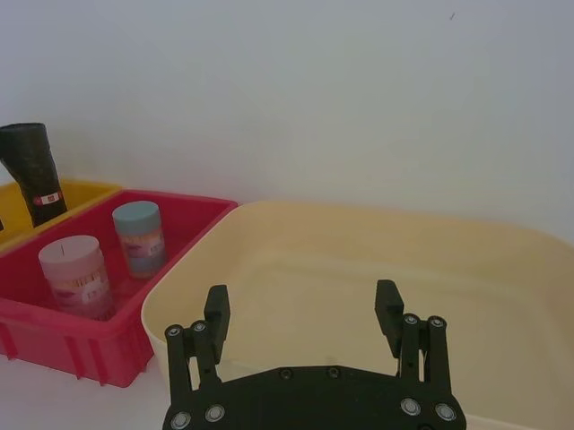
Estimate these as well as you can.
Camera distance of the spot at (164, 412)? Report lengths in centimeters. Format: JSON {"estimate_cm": 26.4}
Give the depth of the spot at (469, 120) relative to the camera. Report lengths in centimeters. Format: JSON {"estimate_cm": 34.6}
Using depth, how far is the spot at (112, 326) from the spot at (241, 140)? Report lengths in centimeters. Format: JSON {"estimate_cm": 26.1}
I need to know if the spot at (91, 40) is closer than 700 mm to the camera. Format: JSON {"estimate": true}
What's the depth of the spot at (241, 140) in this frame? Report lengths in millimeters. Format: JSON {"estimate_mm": 433}
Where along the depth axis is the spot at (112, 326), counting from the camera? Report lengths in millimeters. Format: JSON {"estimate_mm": 248}
